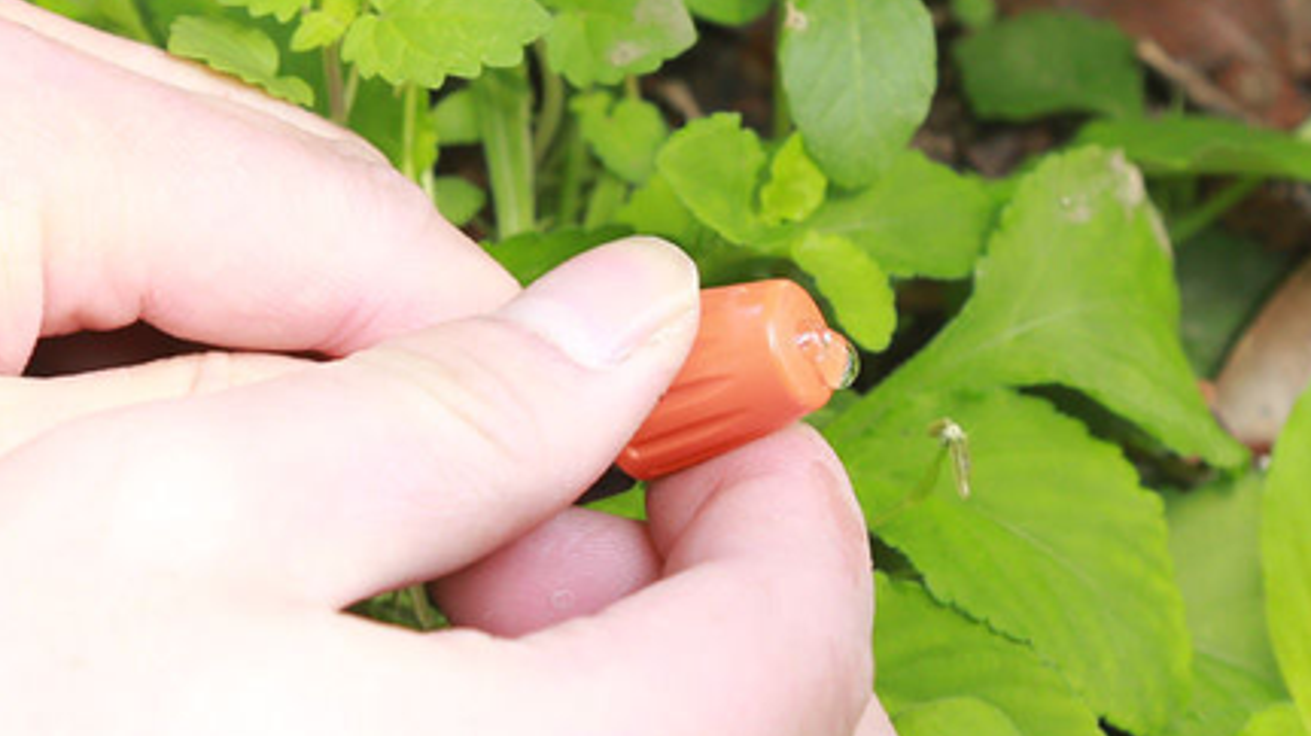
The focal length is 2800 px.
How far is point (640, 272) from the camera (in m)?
0.253
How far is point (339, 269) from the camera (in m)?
0.269
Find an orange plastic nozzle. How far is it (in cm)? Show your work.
Position in the image: (743, 378)
Endpoints: (625, 472), (819, 314)
Size in the image = √((819 - 625)² + (472 - 314)²) = 250 px
Physical size ≈ 2.3 cm
Distance from the camera = focal length · physical size / size in the image = 2800 · 2.3 / 250 = 25.8 cm
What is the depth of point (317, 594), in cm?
22.8
